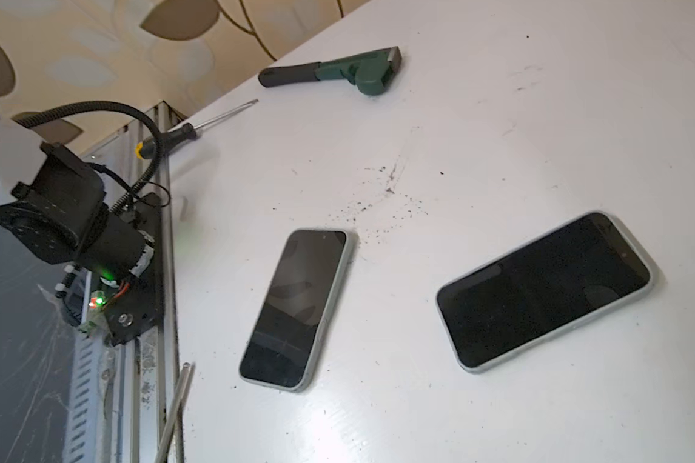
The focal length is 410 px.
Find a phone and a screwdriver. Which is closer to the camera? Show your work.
Phone: pixel (582, 269), depth: about 30.4 cm
Screwdriver: pixel (186, 133), depth: about 57.8 cm
Comparison: 30.4 < 57.8
Closer to the camera: phone
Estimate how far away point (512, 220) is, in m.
0.355
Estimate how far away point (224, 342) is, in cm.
39.8
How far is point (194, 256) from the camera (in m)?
0.472
